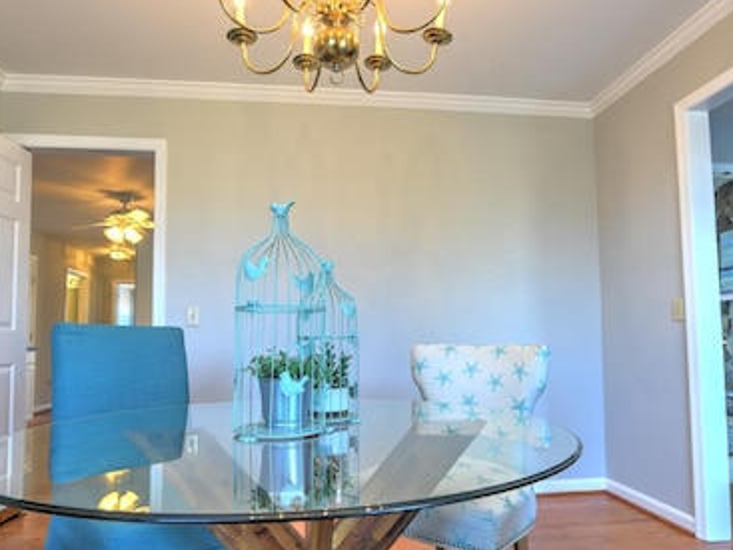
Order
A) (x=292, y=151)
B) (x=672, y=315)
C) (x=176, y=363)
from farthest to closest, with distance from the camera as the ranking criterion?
1. (x=292, y=151)
2. (x=672, y=315)
3. (x=176, y=363)

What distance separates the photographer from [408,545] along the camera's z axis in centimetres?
245

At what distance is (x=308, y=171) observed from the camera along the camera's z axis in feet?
10.9

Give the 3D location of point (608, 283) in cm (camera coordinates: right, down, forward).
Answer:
(143, 6, 340)

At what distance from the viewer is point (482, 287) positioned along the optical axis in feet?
11.1

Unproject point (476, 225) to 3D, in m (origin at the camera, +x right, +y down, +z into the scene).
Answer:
(0.66, -0.29, 3.44)

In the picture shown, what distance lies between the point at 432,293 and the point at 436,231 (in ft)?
1.21

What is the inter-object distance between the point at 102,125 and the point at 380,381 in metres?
2.10

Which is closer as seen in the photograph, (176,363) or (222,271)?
(176,363)

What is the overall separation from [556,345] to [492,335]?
0.40 metres

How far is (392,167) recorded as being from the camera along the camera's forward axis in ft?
11.2

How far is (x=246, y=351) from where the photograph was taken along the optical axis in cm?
309

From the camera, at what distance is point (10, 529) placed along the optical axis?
2.72m

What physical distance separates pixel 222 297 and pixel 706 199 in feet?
8.06

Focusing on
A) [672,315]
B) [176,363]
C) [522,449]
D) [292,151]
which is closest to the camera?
[522,449]

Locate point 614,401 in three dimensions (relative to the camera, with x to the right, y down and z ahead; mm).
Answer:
(1439, 739, 3295)

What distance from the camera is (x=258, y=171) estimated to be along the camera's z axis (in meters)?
3.27

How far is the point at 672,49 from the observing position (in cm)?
286

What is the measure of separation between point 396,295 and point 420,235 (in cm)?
38

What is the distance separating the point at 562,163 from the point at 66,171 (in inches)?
149

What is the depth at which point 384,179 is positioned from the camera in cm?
338

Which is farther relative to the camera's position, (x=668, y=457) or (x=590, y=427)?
(x=590, y=427)

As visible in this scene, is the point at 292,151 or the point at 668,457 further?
the point at 292,151
